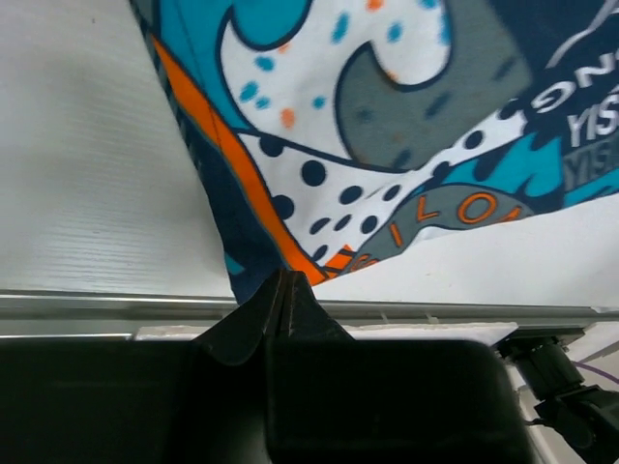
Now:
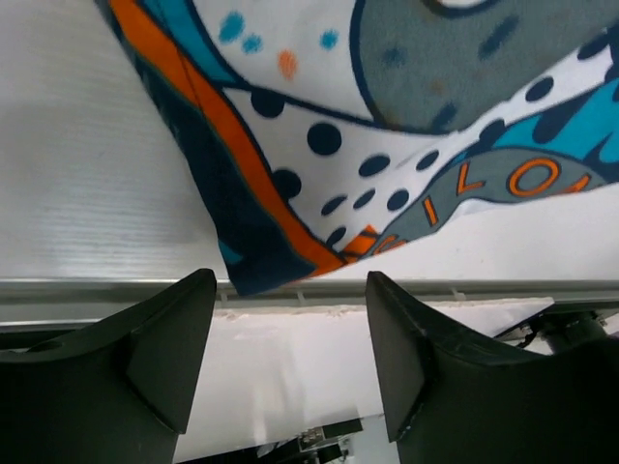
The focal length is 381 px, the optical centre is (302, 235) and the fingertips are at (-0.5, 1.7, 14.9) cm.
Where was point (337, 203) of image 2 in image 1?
[321, 225]
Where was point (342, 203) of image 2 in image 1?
[325, 225]
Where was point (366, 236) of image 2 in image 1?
[343, 254]
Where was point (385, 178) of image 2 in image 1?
[359, 206]
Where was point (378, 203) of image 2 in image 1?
[353, 226]
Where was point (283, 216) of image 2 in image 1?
[279, 233]
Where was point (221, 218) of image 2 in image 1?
[229, 236]
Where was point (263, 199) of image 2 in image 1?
[264, 219]
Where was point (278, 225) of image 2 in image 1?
[274, 241]
